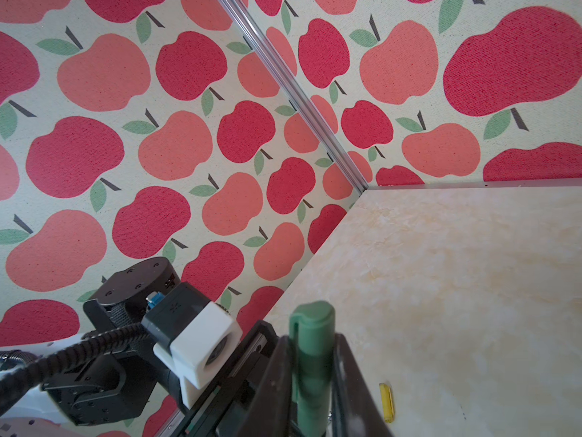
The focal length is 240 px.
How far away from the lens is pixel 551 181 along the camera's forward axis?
0.38 meters

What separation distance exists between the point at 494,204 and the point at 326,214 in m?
0.49

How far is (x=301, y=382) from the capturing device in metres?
0.09

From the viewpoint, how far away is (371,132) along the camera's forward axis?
0.66m

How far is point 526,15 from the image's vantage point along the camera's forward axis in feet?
0.95

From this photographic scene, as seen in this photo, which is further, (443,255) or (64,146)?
(64,146)

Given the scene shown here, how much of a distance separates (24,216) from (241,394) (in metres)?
0.67

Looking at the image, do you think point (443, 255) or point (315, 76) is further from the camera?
point (315, 76)

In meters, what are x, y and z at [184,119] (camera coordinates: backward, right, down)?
(-0.666, -0.278, -0.247)

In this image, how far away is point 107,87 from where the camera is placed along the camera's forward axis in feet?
1.97

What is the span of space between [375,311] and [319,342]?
426 millimetres

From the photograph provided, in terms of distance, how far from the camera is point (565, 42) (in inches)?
10.95

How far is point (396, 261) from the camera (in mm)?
501

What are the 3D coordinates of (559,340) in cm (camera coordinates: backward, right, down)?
(-25.2, 29.8, 12.7)

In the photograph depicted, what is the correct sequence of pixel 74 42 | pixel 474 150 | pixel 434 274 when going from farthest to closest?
pixel 74 42 → pixel 474 150 → pixel 434 274

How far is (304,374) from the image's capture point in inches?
3.45

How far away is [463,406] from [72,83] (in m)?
0.89

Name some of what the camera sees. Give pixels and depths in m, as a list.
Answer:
- dark green cap (311, 352): 0.083 m
- yellow cap (386, 401): 0.335 m
